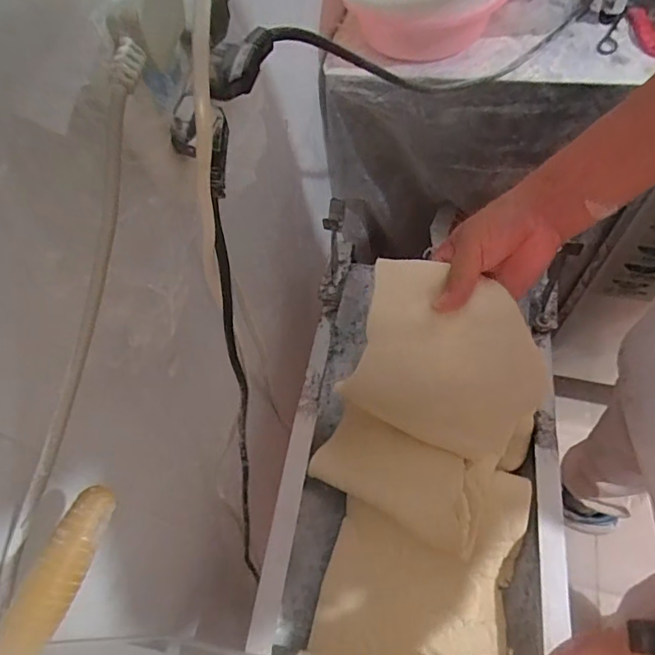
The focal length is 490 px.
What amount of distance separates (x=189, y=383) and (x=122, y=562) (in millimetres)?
170

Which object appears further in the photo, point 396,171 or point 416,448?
point 396,171

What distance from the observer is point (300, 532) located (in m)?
0.668

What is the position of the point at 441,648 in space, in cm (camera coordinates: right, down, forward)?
(13.5, 38.0, 58.3)

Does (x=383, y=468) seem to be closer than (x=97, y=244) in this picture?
No

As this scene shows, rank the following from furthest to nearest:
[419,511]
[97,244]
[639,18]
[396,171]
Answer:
1. [396,171]
2. [639,18]
3. [419,511]
4. [97,244]

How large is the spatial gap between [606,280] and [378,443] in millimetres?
518

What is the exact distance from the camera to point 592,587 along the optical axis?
1101 mm

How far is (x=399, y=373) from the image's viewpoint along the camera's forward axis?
0.481 meters

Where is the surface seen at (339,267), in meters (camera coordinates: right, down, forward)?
(0.020, -0.099, 0.807)

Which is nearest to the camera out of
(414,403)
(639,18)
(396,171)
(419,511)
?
(414,403)

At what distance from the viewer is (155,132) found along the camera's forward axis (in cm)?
28.5

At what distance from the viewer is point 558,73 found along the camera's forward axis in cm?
71.4

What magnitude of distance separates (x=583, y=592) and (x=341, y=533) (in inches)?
30.17

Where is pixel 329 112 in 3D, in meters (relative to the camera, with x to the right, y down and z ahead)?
(0.004, -0.375, 0.860)

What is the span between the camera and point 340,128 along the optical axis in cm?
89.6

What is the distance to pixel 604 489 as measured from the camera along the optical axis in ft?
3.108

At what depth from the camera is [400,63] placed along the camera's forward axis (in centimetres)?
76.0

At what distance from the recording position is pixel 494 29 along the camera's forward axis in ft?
2.474

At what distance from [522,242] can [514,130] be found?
47.3 centimetres

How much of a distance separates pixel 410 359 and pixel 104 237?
29.5 centimetres

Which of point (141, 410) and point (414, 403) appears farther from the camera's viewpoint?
point (414, 403)

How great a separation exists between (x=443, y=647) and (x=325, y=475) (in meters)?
0.241
